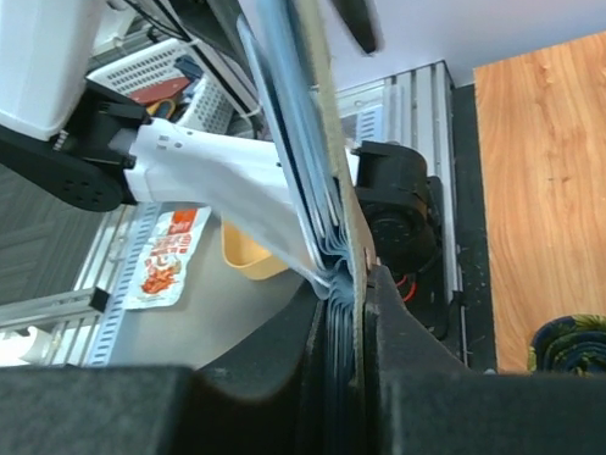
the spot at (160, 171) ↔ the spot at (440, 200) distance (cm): 30.1
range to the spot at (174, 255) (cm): 75.7
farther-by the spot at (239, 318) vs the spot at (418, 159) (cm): 17.0
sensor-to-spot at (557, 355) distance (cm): 39.0
